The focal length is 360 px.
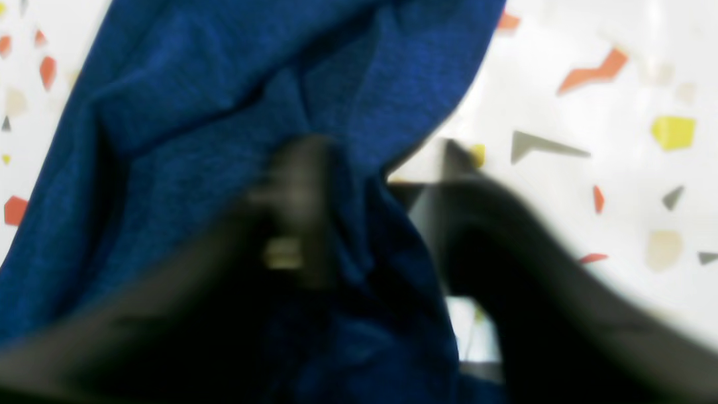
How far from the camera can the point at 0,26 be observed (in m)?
0.14

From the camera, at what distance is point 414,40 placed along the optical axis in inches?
3.85

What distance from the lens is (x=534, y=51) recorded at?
0.10 m

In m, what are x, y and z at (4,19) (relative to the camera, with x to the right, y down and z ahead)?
(-0.130, -0.067, 0.137)

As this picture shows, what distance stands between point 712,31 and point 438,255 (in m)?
0.10

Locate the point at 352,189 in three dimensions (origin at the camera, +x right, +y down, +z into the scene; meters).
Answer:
(-0.002, -0.004, 0.102)

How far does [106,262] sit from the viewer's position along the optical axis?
0.408 ft

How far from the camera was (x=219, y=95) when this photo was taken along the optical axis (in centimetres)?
10.8

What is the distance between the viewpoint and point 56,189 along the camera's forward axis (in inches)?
4.66

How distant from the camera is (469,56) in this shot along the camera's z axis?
0.326 ft

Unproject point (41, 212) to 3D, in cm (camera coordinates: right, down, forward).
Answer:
(-10.1, 0.3, 12.1)

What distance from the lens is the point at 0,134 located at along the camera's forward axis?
0.14 m

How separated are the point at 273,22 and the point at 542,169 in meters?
0.09

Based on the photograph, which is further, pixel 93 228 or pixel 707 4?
pixel 93 228

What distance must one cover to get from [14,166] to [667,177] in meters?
0.23

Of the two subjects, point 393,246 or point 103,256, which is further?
point 103,256

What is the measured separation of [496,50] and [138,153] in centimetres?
11.4

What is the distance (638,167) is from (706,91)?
0.03 m

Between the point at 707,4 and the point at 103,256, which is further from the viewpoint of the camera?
the point at 103,256

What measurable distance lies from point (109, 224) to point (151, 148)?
0.03 meters

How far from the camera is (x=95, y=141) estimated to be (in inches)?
4.48
